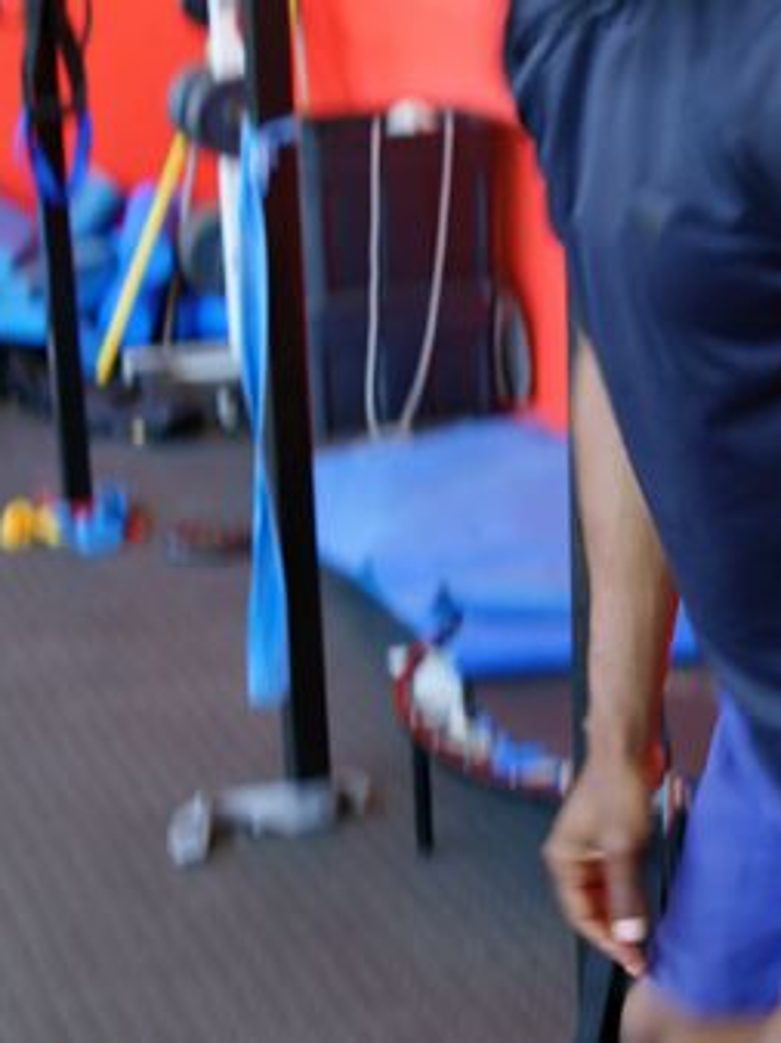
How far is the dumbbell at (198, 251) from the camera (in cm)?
445.7
